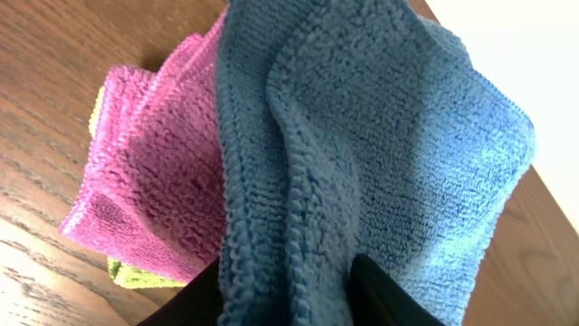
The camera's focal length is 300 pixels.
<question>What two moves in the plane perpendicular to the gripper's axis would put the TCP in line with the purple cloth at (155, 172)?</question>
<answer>left: 4.9 centimetres / up: 2.2 centimetres</answer>
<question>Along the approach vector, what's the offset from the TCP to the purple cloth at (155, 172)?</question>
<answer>about 2.4 centimetres</answer>
